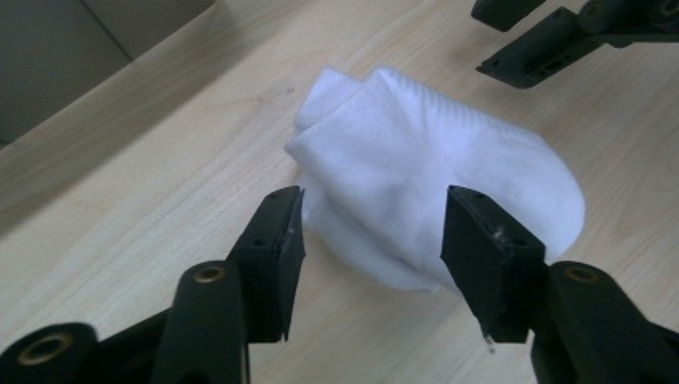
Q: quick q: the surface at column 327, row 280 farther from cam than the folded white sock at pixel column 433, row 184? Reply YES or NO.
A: YES
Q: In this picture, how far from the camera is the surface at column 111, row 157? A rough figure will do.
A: ~15 cm
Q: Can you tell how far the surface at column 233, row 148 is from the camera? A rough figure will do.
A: ~16 cm
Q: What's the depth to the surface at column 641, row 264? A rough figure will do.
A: ~18 cm
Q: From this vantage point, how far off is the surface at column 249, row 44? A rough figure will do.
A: ~17 cm
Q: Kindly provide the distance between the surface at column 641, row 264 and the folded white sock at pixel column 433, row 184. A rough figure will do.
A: ~15 cm
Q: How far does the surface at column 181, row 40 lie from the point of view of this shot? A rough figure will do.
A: ~16 cm
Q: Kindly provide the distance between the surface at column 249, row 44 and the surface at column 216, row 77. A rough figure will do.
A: ~2 cm
